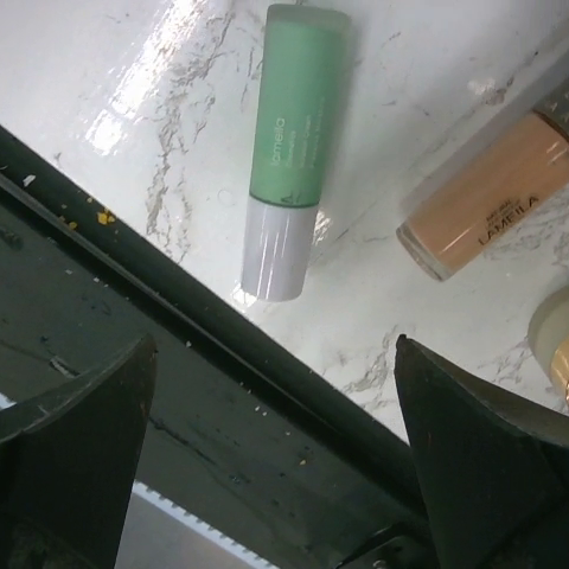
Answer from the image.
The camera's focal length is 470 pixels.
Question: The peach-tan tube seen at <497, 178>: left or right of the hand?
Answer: Right

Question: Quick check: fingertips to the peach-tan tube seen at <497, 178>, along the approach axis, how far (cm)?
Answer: 6.7 cm

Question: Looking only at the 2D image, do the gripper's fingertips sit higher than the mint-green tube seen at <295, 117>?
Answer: No

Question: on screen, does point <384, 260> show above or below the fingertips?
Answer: Above

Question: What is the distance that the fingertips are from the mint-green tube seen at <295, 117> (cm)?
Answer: 8.7 cm

